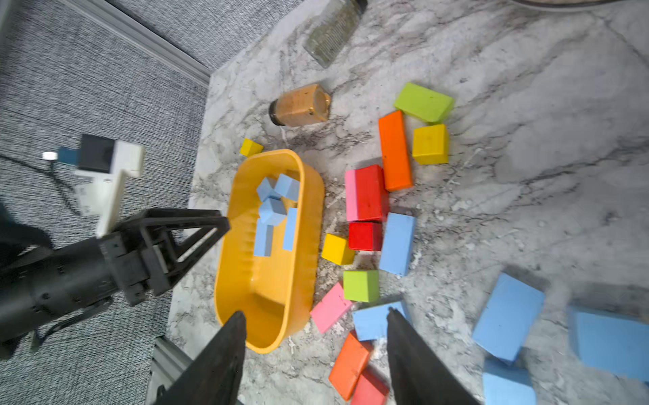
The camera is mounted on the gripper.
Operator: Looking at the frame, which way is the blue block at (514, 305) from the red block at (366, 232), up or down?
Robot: Down.
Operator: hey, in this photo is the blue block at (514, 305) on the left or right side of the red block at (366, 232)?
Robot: Right.
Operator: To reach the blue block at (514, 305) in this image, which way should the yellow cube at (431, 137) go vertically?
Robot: Down.
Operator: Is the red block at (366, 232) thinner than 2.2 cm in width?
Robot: No.
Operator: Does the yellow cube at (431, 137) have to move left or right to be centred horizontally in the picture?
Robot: Left.
